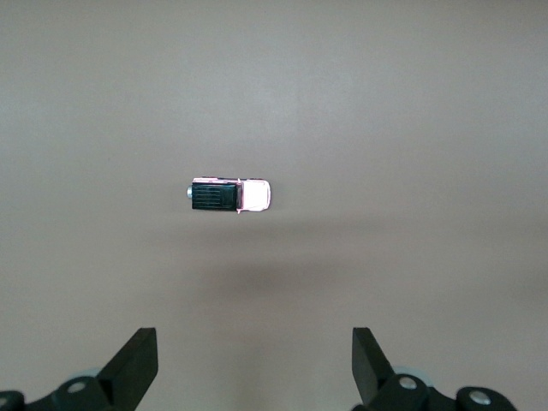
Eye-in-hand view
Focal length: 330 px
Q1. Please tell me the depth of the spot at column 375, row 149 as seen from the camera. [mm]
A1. 551 millimeters

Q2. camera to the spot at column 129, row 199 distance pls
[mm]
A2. 565 millimeters

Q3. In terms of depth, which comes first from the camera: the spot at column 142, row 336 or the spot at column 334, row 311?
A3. The spot at column 142, row 336

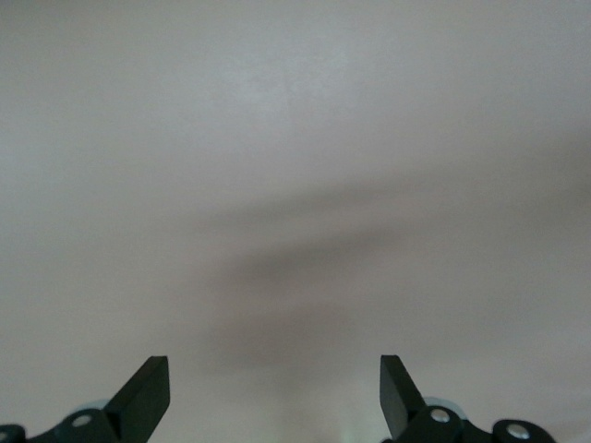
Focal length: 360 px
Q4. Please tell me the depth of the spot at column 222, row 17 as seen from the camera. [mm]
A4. 482 millimeters

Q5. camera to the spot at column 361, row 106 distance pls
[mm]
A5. 511 millimeters

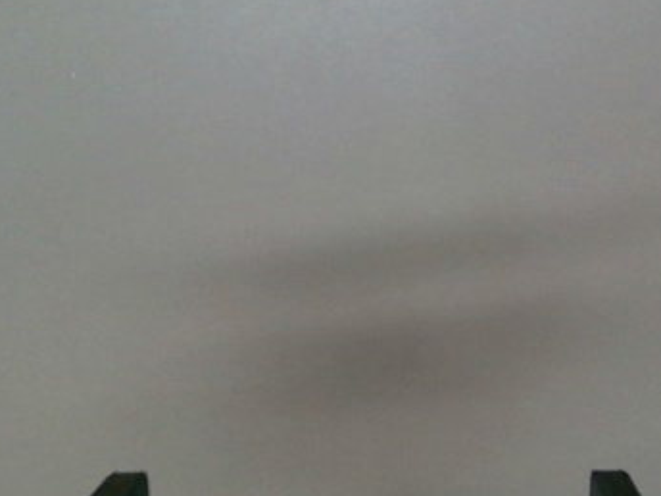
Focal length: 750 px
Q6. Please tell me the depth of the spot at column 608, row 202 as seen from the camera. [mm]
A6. 538 millimeters

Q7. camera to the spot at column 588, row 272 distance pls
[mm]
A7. 552 millimeters

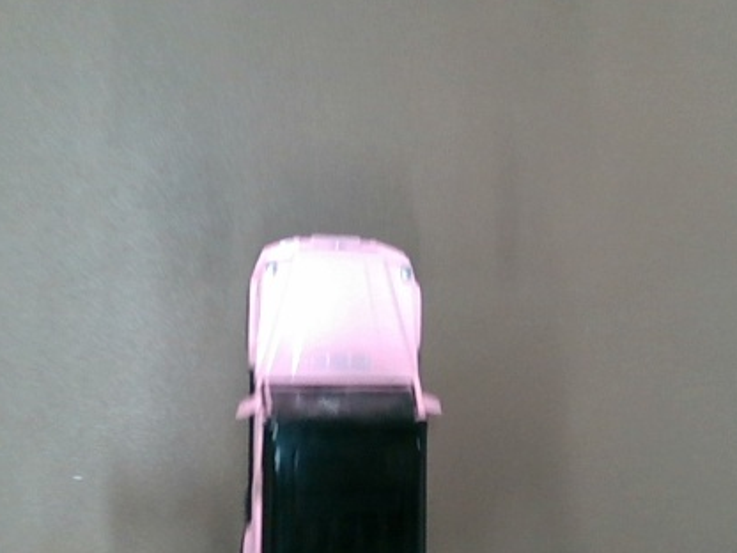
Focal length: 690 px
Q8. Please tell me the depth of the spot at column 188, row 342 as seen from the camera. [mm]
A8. 224 millimeters

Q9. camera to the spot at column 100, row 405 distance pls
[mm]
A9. 218 millimeters

